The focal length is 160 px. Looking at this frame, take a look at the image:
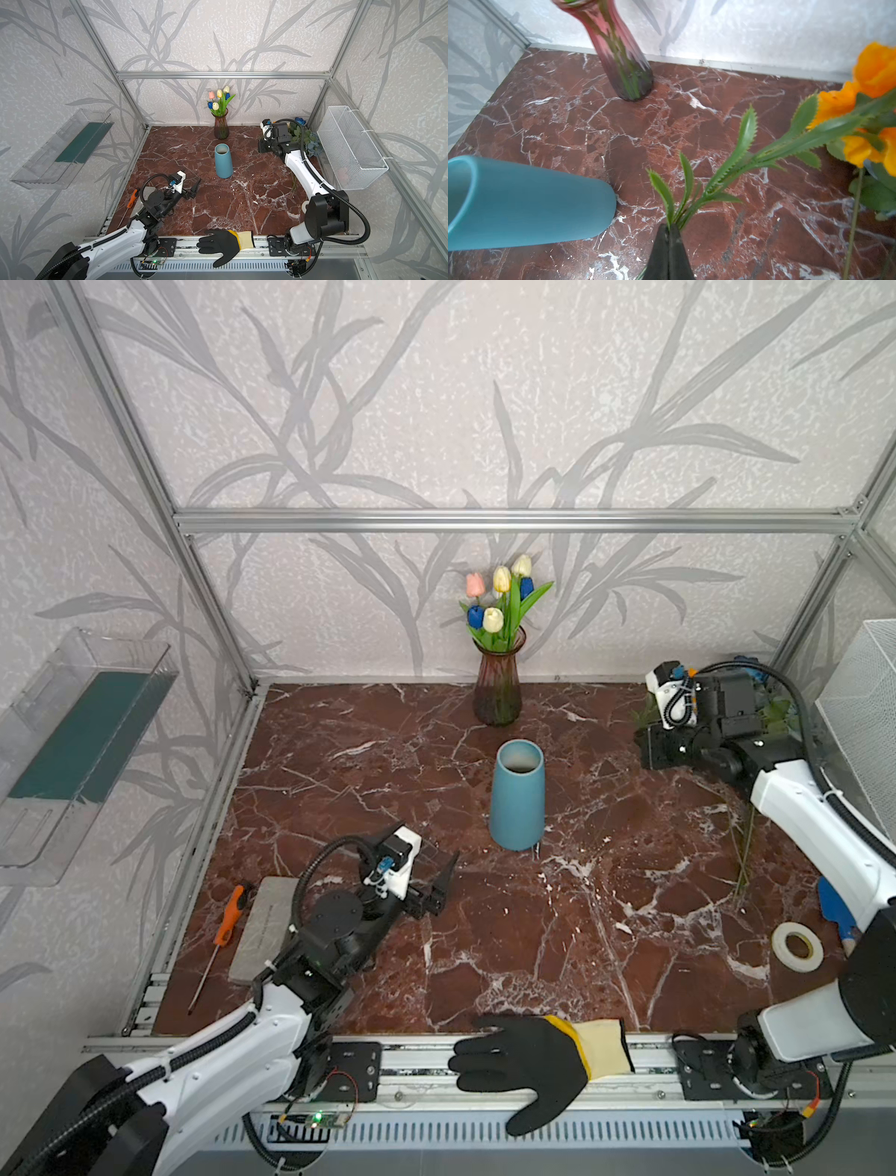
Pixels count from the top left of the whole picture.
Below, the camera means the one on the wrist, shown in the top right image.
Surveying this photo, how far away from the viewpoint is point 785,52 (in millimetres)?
347

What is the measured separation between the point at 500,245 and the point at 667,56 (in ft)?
1.576

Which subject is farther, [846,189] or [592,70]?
[592,70]

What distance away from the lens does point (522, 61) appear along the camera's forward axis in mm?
569

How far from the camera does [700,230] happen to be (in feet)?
0.900

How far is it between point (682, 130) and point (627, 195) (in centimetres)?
17.3

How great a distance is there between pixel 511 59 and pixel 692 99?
74.5 cm

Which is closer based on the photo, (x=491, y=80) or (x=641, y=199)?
(x=641, y=199)

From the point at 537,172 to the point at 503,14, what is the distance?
2.287 ft

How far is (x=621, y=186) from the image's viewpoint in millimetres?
331

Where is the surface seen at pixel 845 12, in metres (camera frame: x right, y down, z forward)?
(0.299, -0.201, 0.263)

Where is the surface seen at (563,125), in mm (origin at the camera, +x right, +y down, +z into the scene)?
(-276, -40, 423)

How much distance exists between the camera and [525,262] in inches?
12.34

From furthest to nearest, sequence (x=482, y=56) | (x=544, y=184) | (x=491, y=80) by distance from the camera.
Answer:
1. (x=491, y=80)
2. (x=482, y=56)
3. (x=544, y=184)

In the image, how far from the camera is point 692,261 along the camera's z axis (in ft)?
0.856

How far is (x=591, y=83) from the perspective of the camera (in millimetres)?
458

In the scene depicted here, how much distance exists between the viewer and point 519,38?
60.6 cm
